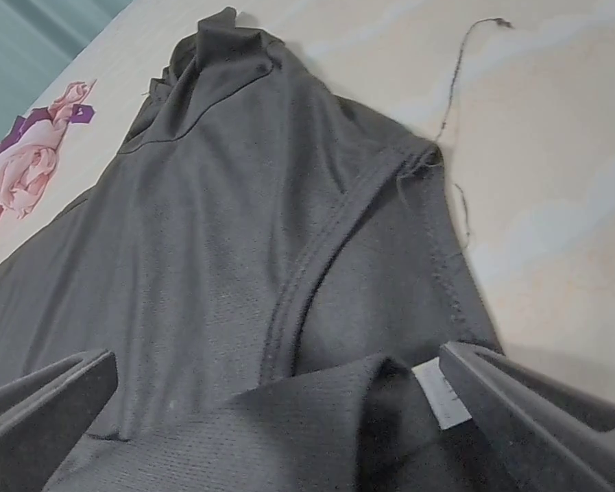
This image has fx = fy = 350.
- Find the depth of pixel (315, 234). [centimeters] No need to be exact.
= 13
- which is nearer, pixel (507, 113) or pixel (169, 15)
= pixel (507, 113)
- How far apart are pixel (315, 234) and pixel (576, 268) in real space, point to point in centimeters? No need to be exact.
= 9
